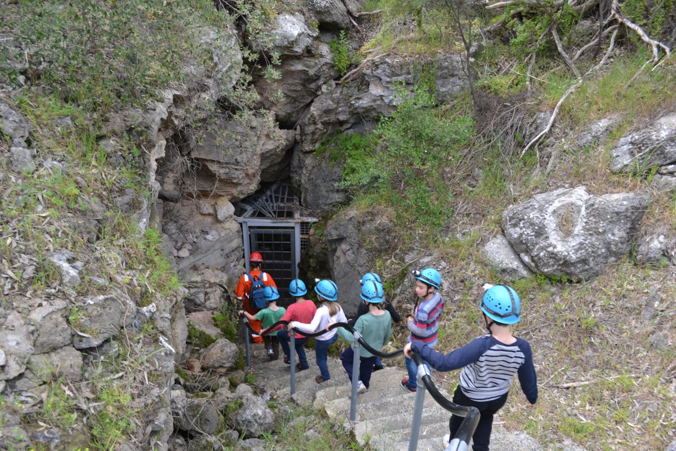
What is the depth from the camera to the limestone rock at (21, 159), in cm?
374.4
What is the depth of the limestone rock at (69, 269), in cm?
329.9
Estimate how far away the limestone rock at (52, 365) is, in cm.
282.4
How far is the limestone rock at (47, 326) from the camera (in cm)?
290.2
